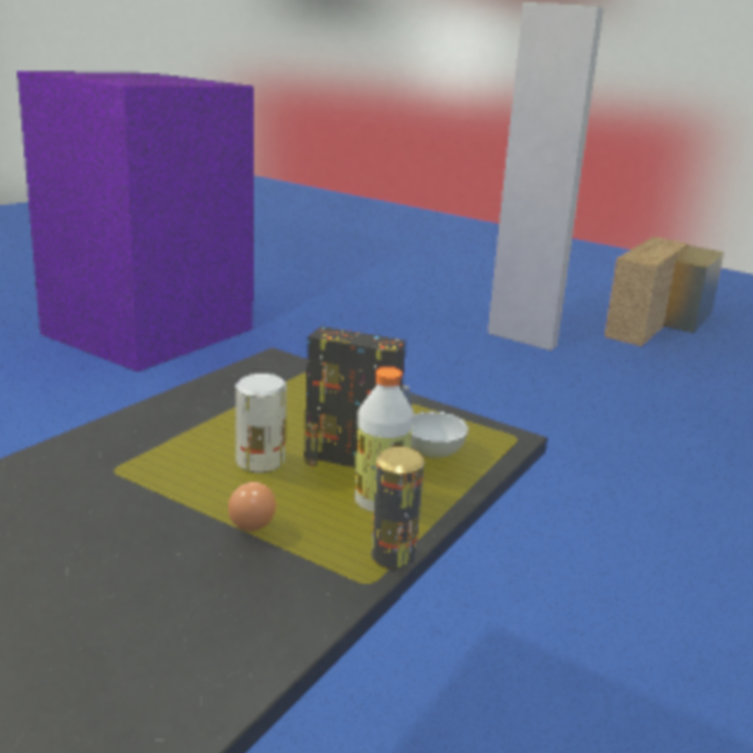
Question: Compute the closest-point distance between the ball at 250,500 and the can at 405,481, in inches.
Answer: 4.9 in.

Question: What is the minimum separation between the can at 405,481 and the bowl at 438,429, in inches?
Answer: 7.6 in.

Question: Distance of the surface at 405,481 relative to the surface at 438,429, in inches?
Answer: 13.5 in.

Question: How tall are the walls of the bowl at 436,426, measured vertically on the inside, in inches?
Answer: 1.4 in.

